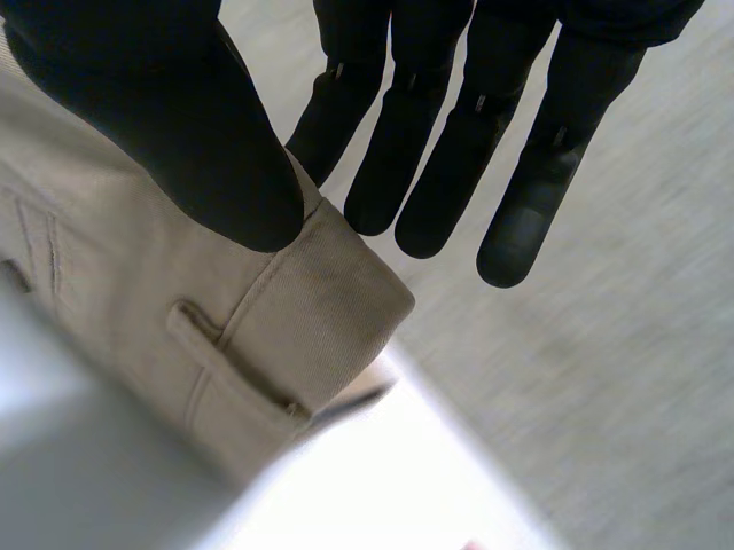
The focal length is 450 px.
The camera sees point column 395, row 266 at a depth of 24 inches.
Measured in 3D, the distance from point column 239, row 24 to point column 404, row 266 is 17 inches.
The distance between the lens and point column 704, row 149 is 19 inches.
Along the camera's viewing axis, point column 239, row 24 is 25 inches out.
Point column 654, row 141 sits 20 inches from the camera.
Point column 700, row 182 sits 20 inches from the camera.
